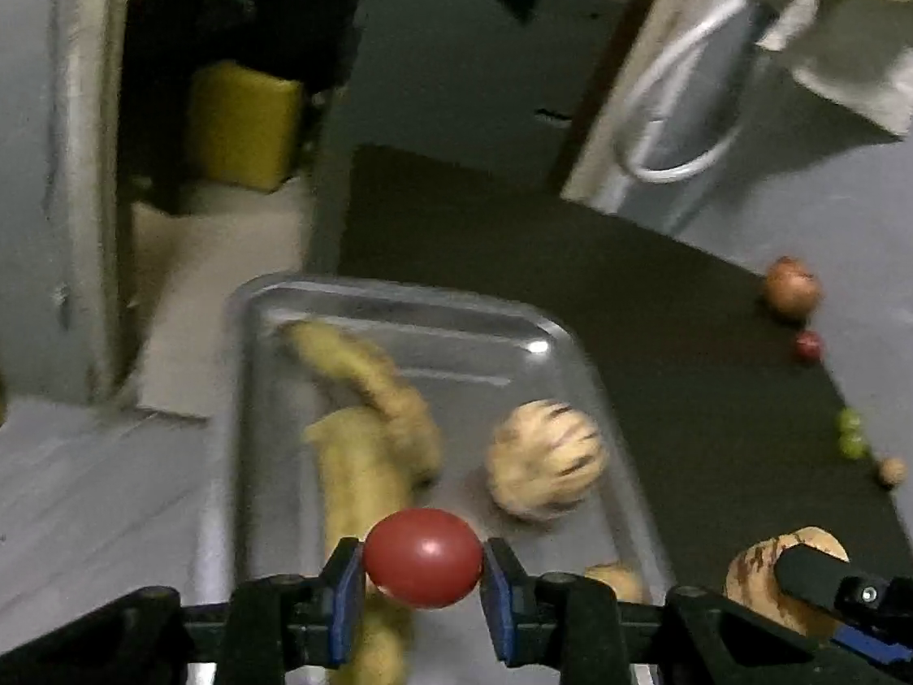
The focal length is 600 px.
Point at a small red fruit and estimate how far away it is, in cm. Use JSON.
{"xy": [806, 341], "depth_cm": 47.4}
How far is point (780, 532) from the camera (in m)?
0.329
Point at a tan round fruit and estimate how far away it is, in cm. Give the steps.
Location: (548, 452)
Edge pixels: (498, 504), (586, 415)
Apparent span = √((586 − 498)² + (504 − 415)²) = 125 px
Physical span ≈ 5.6 cm
Distance from the camera = focal length × physical span ÷ apparent span = 600 × 5.6 ÷ 125 = 26.9 cm
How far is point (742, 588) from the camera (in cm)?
19.5
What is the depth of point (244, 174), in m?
1.623
